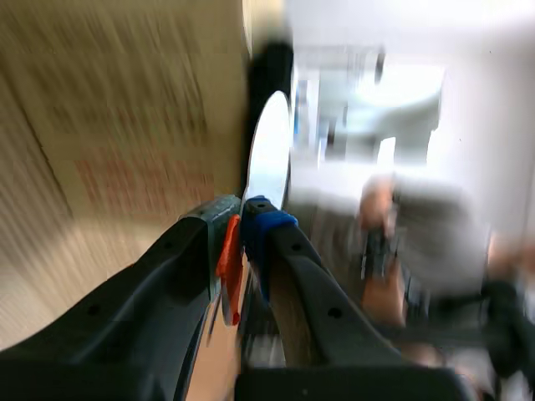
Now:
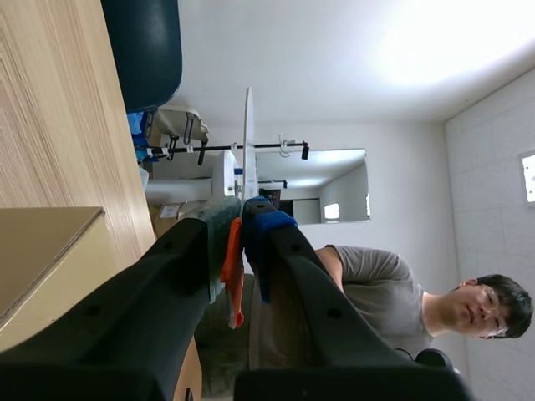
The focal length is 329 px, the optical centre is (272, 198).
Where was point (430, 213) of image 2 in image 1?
[505, 163]
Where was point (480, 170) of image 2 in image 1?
out of view
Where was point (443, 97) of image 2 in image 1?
out of view
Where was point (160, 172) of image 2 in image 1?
hidden
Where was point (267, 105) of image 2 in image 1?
[343, 23]
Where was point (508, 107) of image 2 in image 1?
out of view
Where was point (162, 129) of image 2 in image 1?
hidden
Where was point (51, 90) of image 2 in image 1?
out of view
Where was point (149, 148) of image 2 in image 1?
hidden
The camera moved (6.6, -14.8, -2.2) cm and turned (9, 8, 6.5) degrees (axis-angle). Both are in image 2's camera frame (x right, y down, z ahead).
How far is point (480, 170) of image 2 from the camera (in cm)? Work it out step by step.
Same point in image 1: out of view, so can't triangulate
Depth by eye ≈ 214.5 cm
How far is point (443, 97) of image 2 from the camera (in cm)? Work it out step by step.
Same point in image 1: out of view, so can't triangulate
Depth by eye ≈ 208.5 cm
